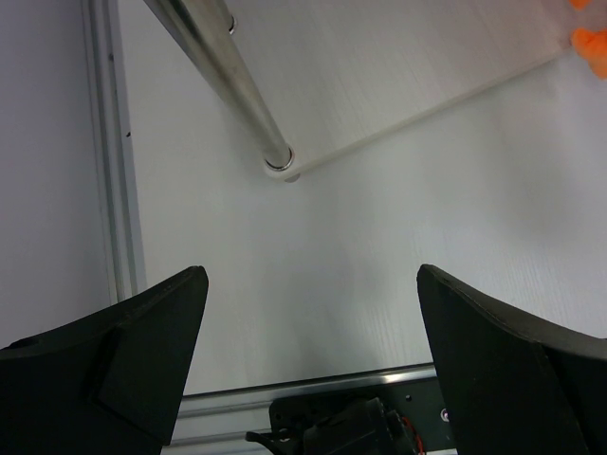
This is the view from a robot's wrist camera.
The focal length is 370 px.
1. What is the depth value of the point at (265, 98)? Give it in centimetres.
37.5 centimetres
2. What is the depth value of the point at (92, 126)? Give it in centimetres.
49.3 centimetres
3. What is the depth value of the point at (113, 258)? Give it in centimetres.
46.9 centimetres
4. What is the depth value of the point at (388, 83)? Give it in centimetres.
36.3 centimetres
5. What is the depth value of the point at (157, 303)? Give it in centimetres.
10.5 centimetres
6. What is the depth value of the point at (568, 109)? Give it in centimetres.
40.2 centimetres
